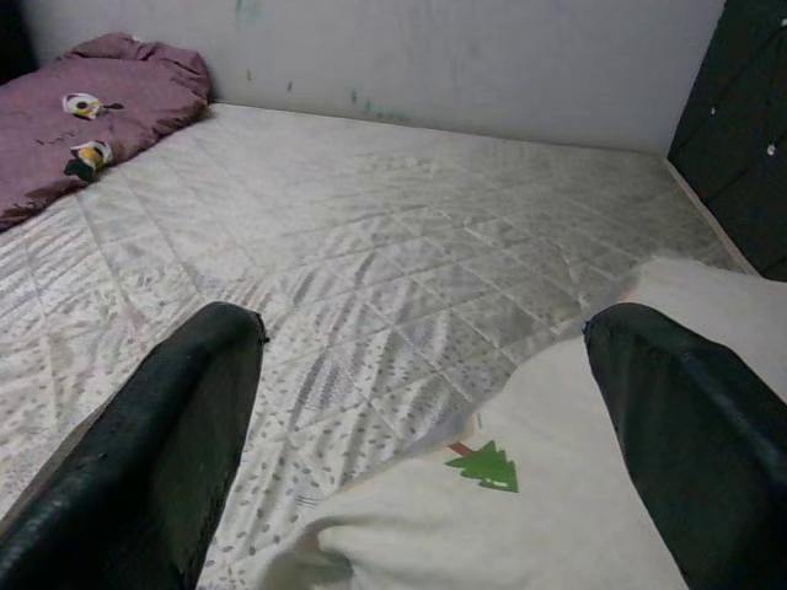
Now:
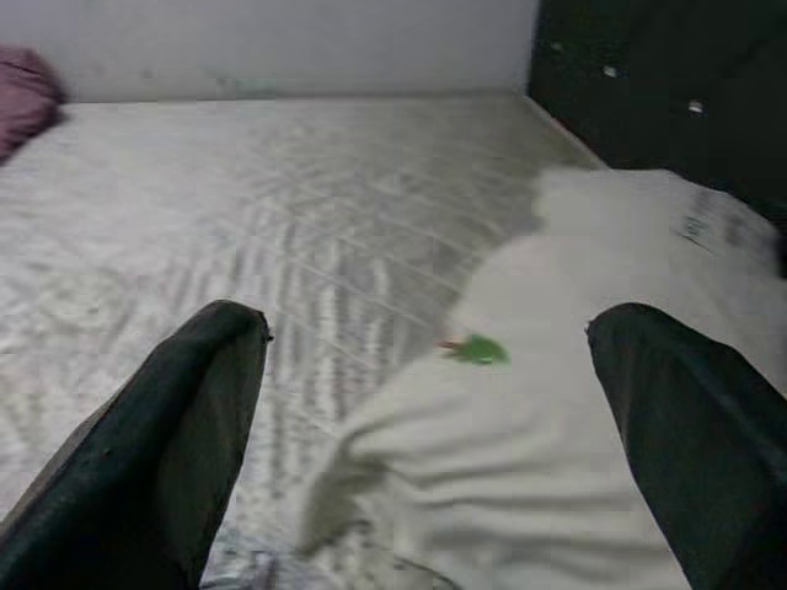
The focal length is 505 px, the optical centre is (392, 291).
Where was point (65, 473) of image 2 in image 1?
on the gripper
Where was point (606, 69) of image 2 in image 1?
[768, 146]
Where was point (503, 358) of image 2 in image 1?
[513, 483]
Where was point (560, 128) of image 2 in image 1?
[698, 203]
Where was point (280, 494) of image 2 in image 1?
[254, 551]
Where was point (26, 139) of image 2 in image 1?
[173, 131]
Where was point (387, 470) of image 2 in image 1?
[352, 572]
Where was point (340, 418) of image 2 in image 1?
[341, 482]
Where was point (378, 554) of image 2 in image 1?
out of view
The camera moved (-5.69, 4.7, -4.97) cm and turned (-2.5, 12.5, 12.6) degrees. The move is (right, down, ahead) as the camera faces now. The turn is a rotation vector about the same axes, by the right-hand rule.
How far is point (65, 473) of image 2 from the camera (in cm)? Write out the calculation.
Match in image 1: it moves with the camera, so can't triangulate
Depth by eye ≈ 5.5 cm
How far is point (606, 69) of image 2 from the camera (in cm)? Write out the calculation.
Match in image 1: (768, 146)
Lens distortion: small
With the camera's turn undone = (768, 146) rotated by (2.5, -12.5, -12.6) degrees = (587, 81)
Disparity in x = 587 - 606 = -19 px
Pixels from centre = 587 - 392 = 195 px
Depth = (focal length × move right - pixels from centre × move ahead) / disparity = (505 × (-5.69) - 195 × (-4.97)) / (-19) = (-2873.45 - (-969.15)) / (-19) = -1904.3 / (-19) = 100.2 cm
